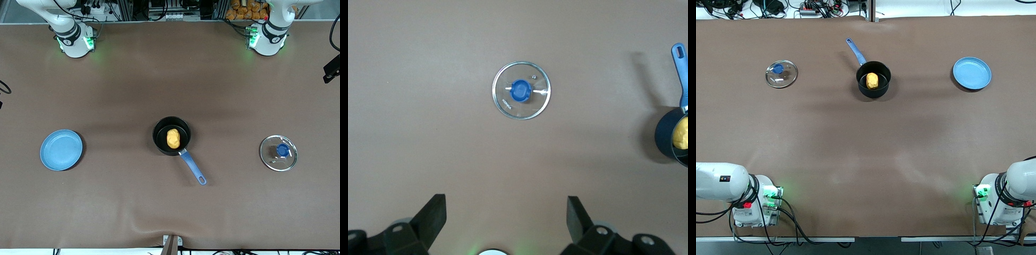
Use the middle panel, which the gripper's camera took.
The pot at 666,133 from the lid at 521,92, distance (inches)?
16.2
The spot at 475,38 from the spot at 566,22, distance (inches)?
10.5
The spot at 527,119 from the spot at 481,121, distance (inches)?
5.6
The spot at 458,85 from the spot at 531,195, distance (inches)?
16.3
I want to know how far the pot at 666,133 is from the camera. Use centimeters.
55.8
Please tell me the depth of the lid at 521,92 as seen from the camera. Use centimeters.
55.8
